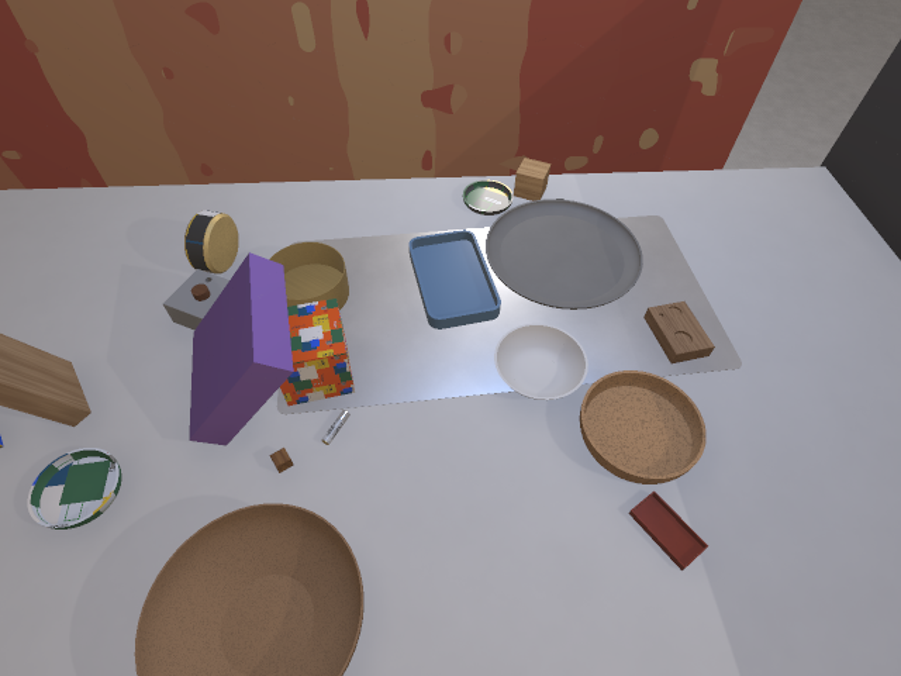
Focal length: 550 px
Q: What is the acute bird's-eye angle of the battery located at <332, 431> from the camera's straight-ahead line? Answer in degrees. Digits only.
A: 26
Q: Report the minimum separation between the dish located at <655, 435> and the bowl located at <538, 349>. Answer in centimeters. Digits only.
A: 1.0
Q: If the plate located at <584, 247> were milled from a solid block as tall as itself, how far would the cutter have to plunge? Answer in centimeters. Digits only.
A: 1.4
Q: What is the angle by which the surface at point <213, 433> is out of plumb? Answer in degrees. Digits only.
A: 0
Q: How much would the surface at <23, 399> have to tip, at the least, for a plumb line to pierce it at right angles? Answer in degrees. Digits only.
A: 90
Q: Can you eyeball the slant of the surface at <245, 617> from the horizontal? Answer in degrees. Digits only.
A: 0
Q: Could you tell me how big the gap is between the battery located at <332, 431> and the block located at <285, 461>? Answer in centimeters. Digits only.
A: 3.9
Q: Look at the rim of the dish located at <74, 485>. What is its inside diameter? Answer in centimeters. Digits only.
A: 8.3
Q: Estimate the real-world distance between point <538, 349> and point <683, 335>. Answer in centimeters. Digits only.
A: 18.9
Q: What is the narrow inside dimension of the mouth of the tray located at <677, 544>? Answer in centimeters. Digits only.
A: 3.4
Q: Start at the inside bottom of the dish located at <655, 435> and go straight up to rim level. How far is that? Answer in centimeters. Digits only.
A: 2.3
